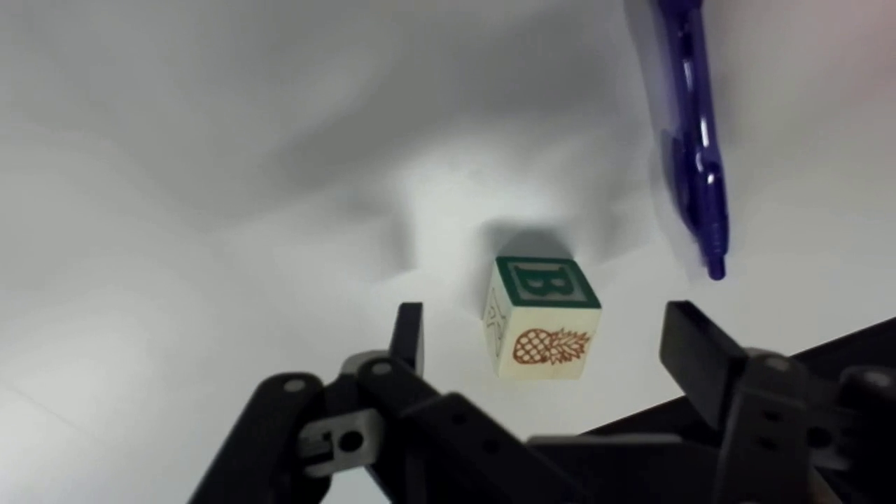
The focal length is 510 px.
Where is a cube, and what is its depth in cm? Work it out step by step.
Position in the image: (542, 305)
Endpoints: (539, 378), (544, 258)
Size in the image = √((544 − 539)² + (378 − 258)²) = 120 px
Actual size ≈ 4.1 cm
Distance = focal length × actual size ÷ size in the image = 510 × 4.1 ÷ 120 = 17.4 cm
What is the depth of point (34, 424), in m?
0.202
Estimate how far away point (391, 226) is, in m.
0.172
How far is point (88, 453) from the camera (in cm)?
21.3
